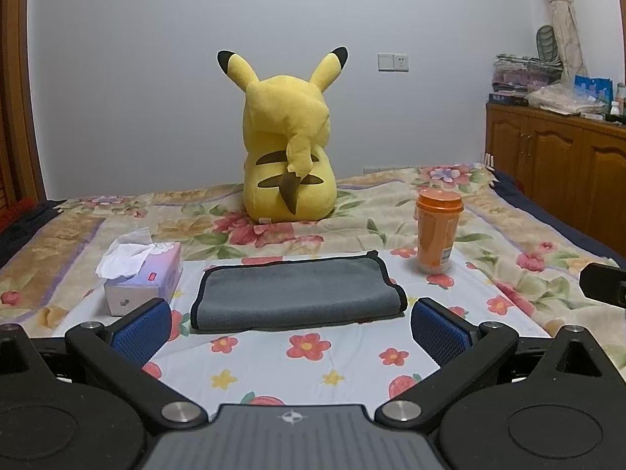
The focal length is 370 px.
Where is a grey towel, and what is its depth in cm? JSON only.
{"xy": [297, 291], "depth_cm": 56.0}
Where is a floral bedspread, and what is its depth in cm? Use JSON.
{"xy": [310, 364], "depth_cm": 42.3}
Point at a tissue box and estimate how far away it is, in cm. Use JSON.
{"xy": [143, 277], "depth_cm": 51.2}
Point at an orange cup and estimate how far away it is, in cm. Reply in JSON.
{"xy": [437, 232], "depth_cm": 58.8}
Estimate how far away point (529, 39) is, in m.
1.78
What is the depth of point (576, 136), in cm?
123.2
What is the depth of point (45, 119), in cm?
169.1
